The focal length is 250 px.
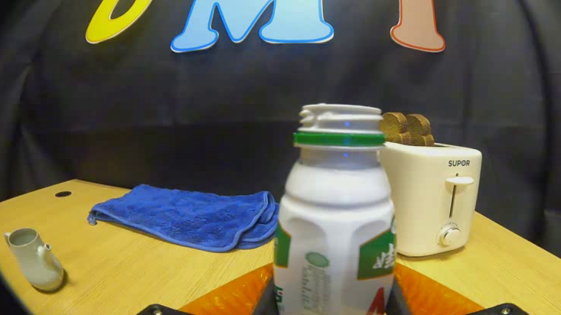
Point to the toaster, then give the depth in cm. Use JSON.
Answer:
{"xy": [440, 199], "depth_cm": 23.6}

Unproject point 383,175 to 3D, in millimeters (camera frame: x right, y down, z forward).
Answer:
(42, 8, 93)

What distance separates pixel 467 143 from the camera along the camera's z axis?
0.429 m

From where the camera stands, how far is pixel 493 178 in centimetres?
41.2

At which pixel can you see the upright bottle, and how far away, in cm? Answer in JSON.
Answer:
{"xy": [334, 245], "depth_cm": 8.2}

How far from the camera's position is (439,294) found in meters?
0.076

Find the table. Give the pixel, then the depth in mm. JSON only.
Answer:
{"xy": [145, 276], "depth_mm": 238}

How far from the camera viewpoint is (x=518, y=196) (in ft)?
1.255

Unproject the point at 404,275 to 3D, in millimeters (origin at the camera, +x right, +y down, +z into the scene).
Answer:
(61, 70, 100)

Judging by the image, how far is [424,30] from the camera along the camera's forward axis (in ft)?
1.326

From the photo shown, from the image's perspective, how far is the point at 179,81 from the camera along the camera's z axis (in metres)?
0.472

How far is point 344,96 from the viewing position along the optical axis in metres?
0.445

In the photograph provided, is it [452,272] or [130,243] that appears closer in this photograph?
[452,272]

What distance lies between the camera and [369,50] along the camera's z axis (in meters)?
0.423

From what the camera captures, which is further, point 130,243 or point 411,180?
point 130,243

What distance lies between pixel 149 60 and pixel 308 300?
60.2 centimetres

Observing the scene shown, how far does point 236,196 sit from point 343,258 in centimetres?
43.0

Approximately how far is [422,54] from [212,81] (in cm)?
44.6
